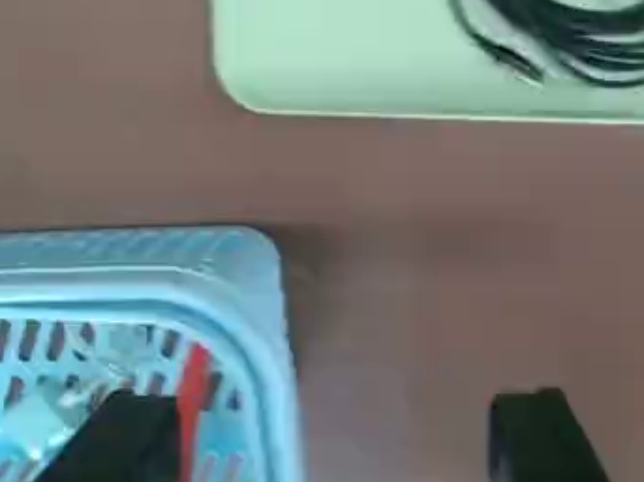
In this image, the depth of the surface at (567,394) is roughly 52.9 cm.
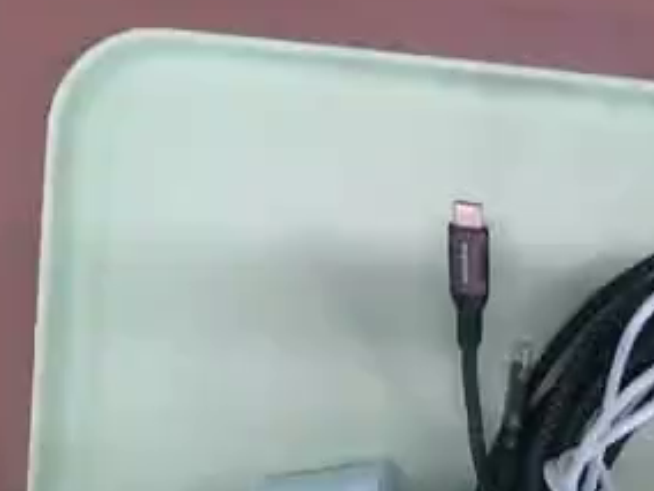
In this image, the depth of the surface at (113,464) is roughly 30.5 cm.
